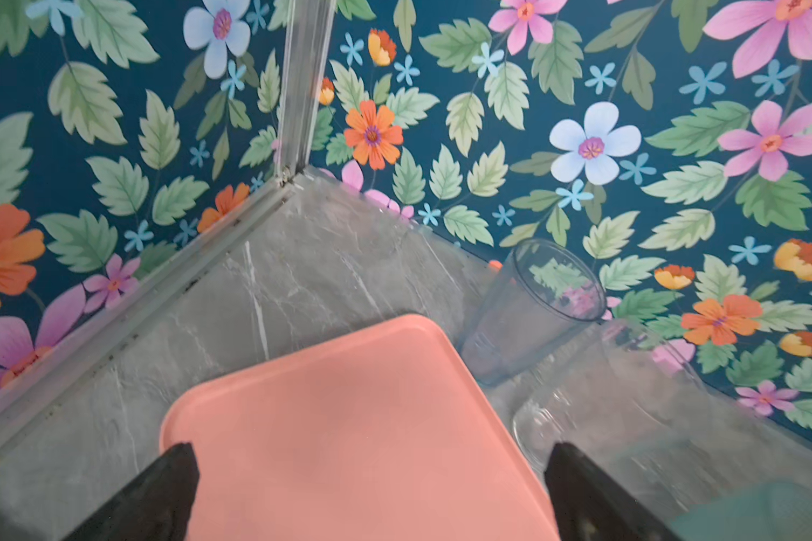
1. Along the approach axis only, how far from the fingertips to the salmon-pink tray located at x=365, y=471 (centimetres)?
12.7 centimetres.
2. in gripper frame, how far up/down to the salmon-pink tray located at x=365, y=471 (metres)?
0.191 metres down.
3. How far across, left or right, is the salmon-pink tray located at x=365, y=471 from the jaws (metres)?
0.011 metres left.
